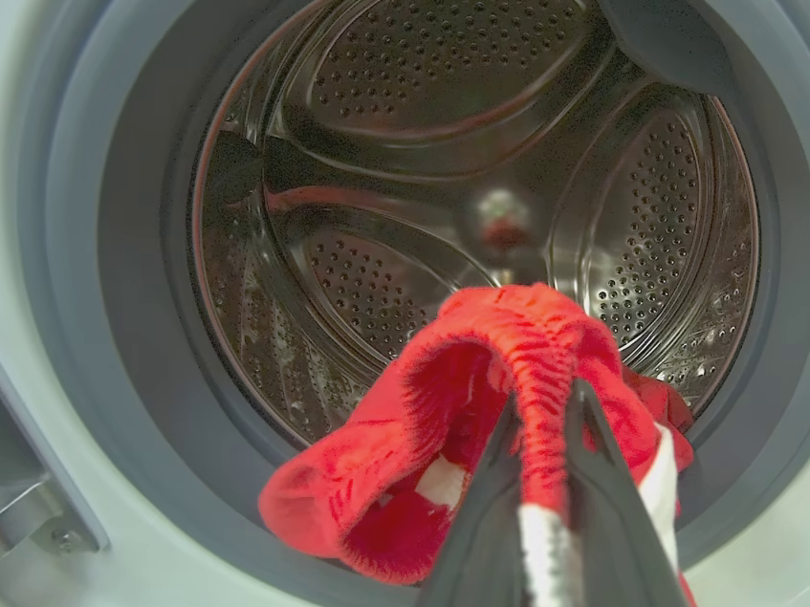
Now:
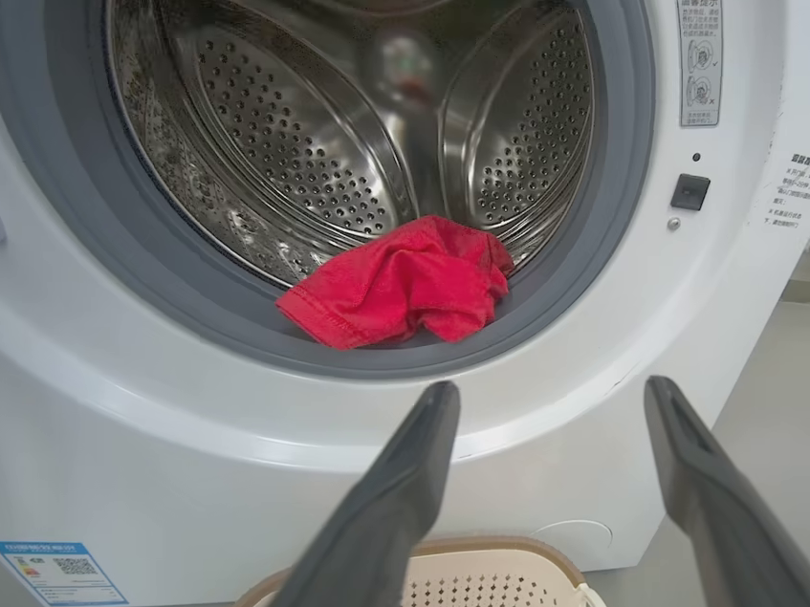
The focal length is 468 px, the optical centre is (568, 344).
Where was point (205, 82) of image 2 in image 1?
[321, 283]
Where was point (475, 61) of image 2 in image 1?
[572, 191]
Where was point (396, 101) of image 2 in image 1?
[499, 253]
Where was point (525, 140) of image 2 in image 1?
[636, 254]
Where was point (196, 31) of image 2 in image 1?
[307, 238]
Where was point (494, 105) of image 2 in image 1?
[599, 229]
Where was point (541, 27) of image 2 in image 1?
[634, 137]
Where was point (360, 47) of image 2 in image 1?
[456, 211]
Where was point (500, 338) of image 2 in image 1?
[705, 541]
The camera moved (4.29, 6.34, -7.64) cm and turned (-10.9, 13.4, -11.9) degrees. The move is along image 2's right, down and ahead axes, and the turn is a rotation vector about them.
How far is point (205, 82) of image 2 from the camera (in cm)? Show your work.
Match in image 1: (321, 283)
Lens distortion: too large to triangulate
Depth: about 50.5 cm
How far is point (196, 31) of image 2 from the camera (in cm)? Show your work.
Match in image 1: (307, 238)
Lens distortion: too large to triangulate
Depth: about 47.5 cm
